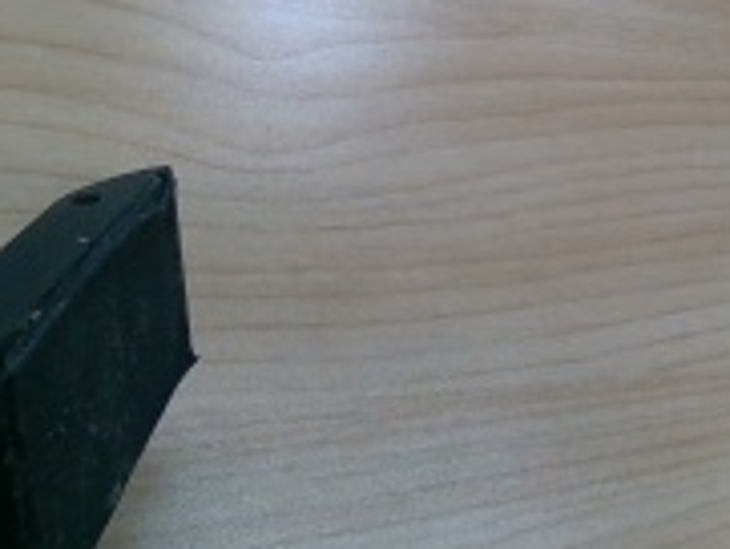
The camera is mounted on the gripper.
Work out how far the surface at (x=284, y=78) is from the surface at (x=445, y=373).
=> Just about 66 millimetres.
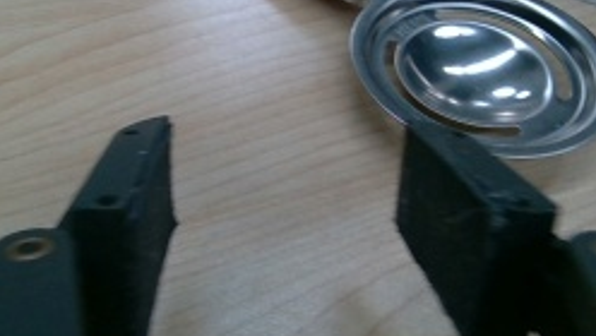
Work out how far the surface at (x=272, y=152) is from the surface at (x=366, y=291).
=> Just about 45 millimetres.
